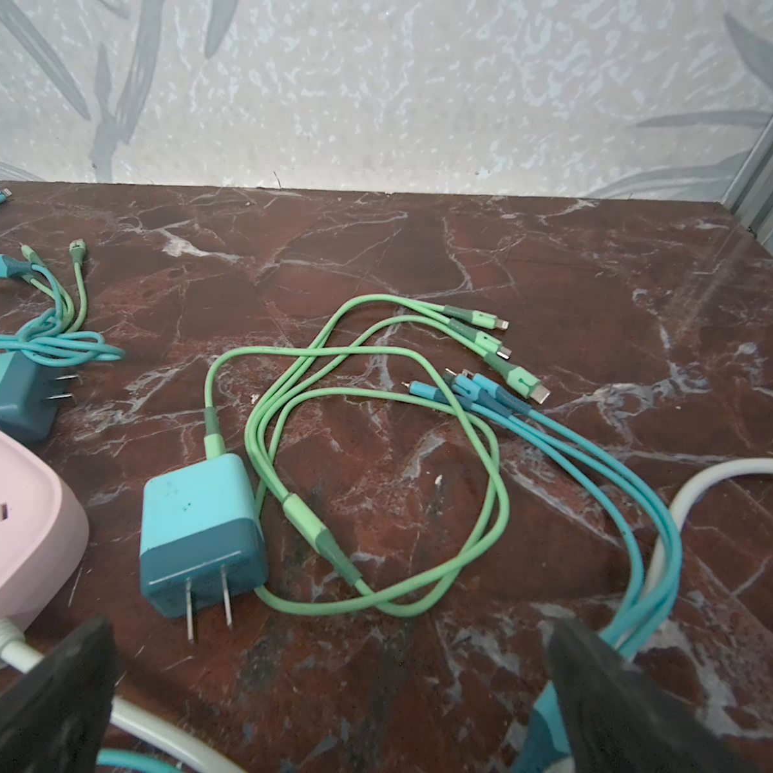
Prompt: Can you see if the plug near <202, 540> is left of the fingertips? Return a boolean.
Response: True

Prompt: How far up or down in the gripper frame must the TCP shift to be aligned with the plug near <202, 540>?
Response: 2.5cm down

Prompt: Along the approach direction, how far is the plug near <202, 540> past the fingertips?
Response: 5.3cm

